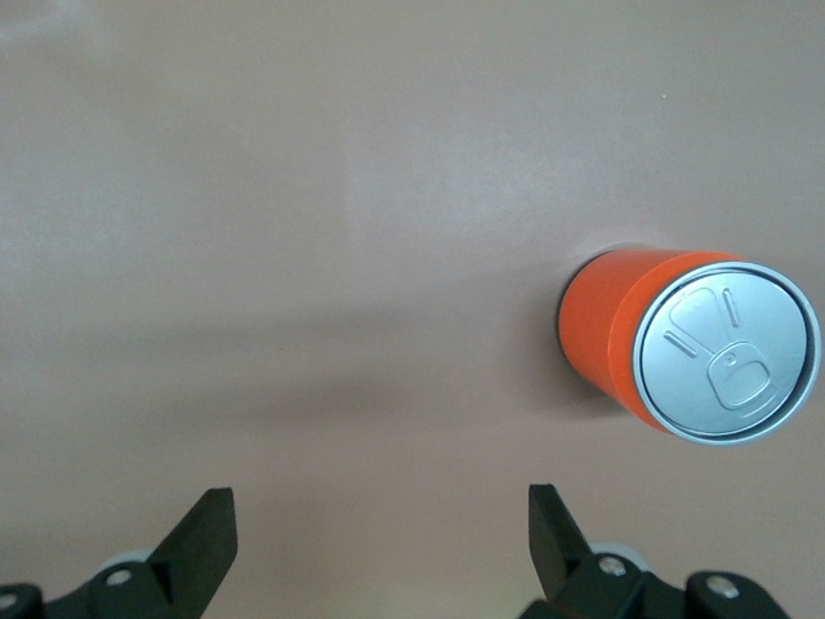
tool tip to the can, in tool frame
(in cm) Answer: right 26.6 cm, up 0.2 cm, forward 27.2 cm
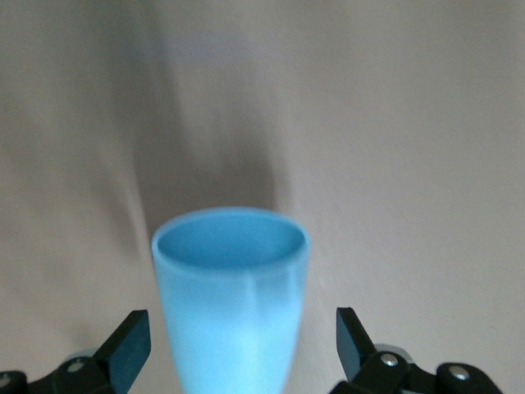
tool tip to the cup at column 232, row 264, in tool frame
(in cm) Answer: left 0.8 cm, up 1.7 cm, forward 2.7 cm
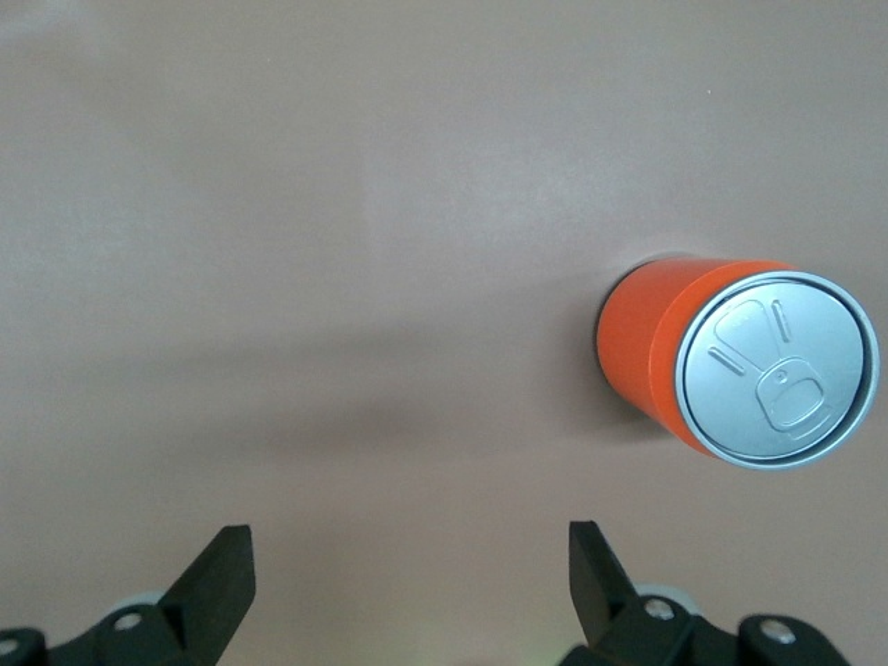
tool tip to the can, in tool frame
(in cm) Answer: right 26.0 cm, up 1.3 cm, forward 27.0 cm
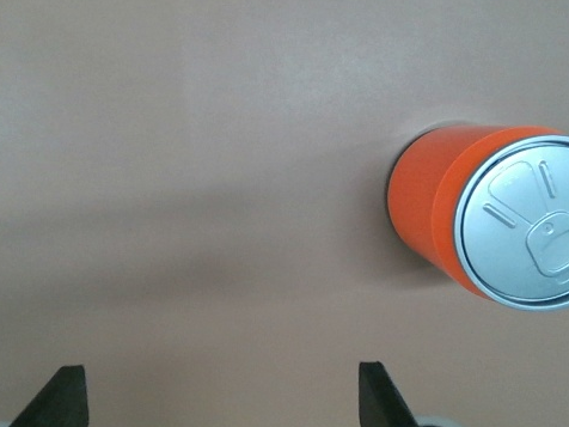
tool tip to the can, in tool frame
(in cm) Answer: right 25.7 cm, up 2.1 cm, forward 26.2 cm
